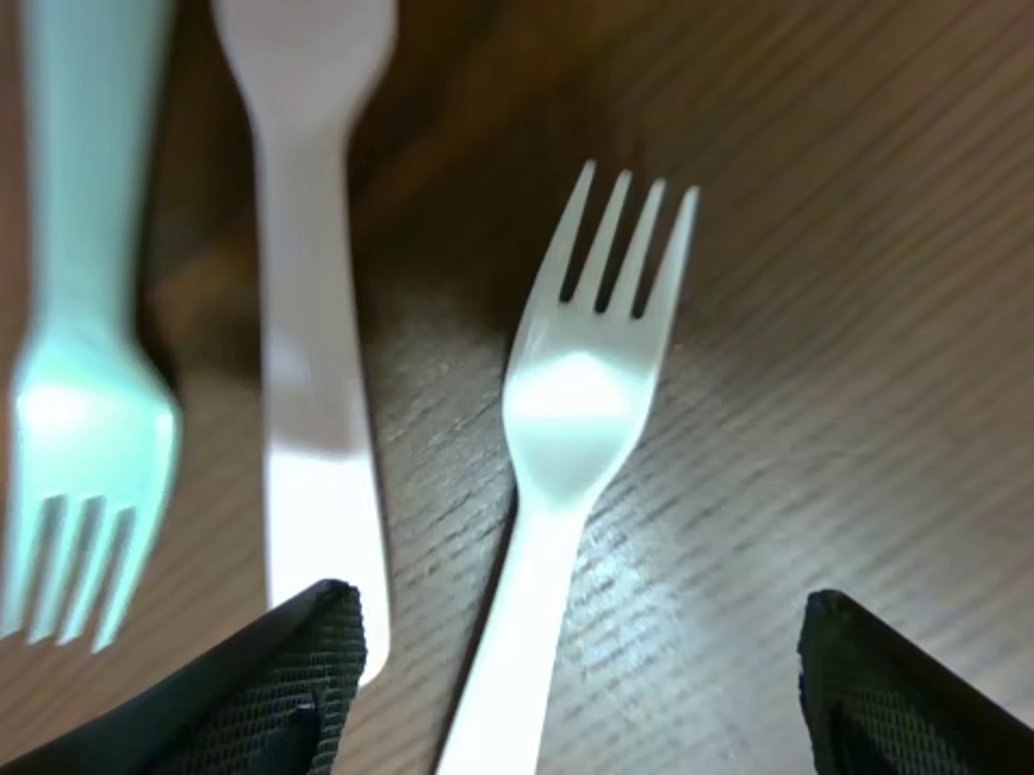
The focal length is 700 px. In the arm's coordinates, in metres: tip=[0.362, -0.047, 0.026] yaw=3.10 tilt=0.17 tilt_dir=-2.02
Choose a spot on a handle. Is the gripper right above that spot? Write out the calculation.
Handle: at (93, 39)
Where the gripper would land: (565, 522)
Gap right in the image: about -0.070 m
Gap up in the image: about 0.080 m
Image right, in the arm's axes = (cos(yaw), sin(yaw)) = (cos(3.10), sin(3.10)) = (-0.999, 0.042)
Image up, in the arm's axes = (-sin(yaw), cos(yaw)) = (-0.042, -0.999)
Move = gap right * image right + gap up * image up = -0.070 * (-0.999, 0.042) + 0.080 * (-0.042, -0.999) = (0.067, -0.083) m
Target = tip + move = (0.362, -0.047) + (0.067, -0.083) = (0.429, -0.130) m
Length of the move = sqrt(0.067^2 + (-0.083)^2) = 0.107 m
Lined up (within 0.02 m)? 0.107 >= 0.02, so no
